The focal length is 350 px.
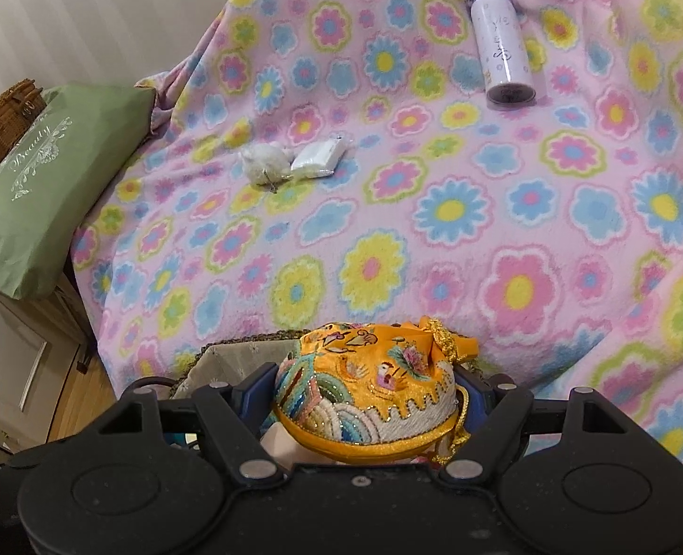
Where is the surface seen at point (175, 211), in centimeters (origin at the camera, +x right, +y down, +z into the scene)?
(-25.2, -10.0, 48.8)

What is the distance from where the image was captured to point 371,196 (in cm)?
34.5

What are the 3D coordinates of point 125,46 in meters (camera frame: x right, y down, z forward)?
(-0.461, -0.481, 0.514)

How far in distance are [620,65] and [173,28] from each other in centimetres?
71.4

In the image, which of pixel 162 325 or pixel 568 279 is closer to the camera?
pixel 568 279

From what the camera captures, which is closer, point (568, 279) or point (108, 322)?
point (568, 279)

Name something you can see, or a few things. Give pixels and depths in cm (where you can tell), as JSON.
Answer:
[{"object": "green cushion", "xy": [48, 179]}, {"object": "lilac bottle", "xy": [500, 43], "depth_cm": 32.5}]

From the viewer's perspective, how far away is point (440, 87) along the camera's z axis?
41.4 centimetres

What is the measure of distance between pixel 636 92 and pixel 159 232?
0.608m

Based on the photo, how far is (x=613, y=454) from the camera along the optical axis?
4.8cm

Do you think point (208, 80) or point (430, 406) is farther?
point (208, 80)

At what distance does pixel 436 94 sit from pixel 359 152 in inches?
5.58

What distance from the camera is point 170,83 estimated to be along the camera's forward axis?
1.855 feet

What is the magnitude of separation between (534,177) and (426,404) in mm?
255

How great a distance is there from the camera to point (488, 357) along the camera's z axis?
220 mm

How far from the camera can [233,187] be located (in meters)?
0.478

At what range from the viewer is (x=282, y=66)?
0.471 metres

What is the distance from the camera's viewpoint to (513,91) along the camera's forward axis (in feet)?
1.132
